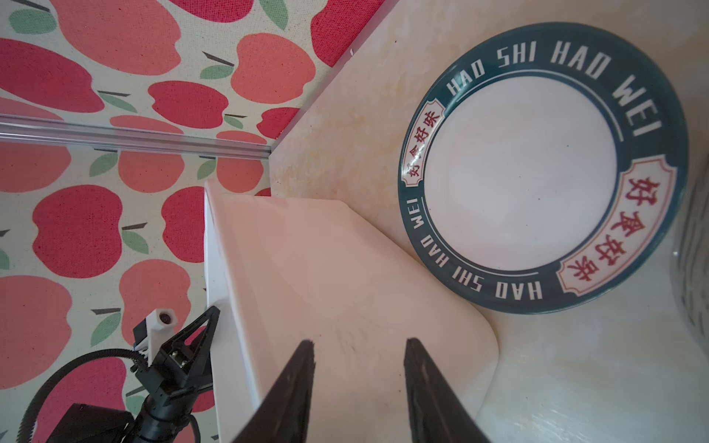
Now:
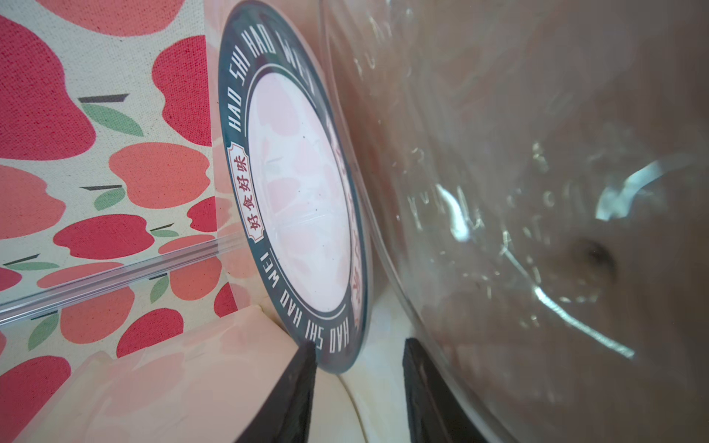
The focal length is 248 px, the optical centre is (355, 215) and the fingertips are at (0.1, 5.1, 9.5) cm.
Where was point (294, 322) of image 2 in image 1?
[437, 261]
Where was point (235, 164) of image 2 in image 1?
[424, 117]
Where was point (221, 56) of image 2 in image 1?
[501, 36]
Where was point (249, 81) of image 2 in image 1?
[513, 69]
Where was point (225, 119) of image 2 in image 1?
[446, 78]
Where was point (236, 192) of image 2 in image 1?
[409, 138]
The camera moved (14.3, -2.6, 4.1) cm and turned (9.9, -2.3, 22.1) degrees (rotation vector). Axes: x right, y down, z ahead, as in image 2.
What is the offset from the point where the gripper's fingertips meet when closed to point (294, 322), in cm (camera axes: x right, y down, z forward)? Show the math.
Match in image 1: (437, 261)
Lens distortion: small
With the camera's turn undone = (437, 261) rotated by (-9.9, 2.3, -22.1) degrees = (472, 268)
Shift in x = 472 - 294 = 178 px
Pixels from centre = 472 - 355 = 117 px
Depth = (focal length * move right - pixels from centre * move ahead) / shift = (248 * 14.3 - 117 * 4.1) / 178 = (3546.4 - 479.7) / 178 = 3066.7 / 178 = 17.2 cm
Right of the camera ~ -4.2 cm
Down from the camera ~ 6.9 cm
From the fingertips = (right, down, depth) - fingertips = (-4.2, 6.9, 17.2) - (0.1, 5.1, 9.5) = (-4.3, 1.8, 7.7) cm
Between the fingers? no
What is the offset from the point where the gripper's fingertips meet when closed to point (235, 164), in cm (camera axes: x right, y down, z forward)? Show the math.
Match in image 1: (424, 117)
Lens distortion: small
With the camera's turn undone = (424, 117) rotated by (-9.9, 2.3, -22.1) degrees = (398, 143)
Shift in x = 398 - 235 = 163 px
Pixels from centre = 398 - 355 = 43 px
Depth = (focal length * move right - pixels from centre * move ahead) / shift = (248 * 14.3 - 43 * 4.1) / 163 = (3546.4 - 176.3) / 163 = 3370.1 / 163 = 20.7 cm
Right of the camera ~ -10.0 cm
Down from the camera ~ -4.0 cm
From the fingertips = (right, down, depth) - fingertips = (-10.0, -4.0, 20.7) - (0.1, 5.1, 9.5) = (-10.1, -9.1, 11.2) cm
Between the fingers? no
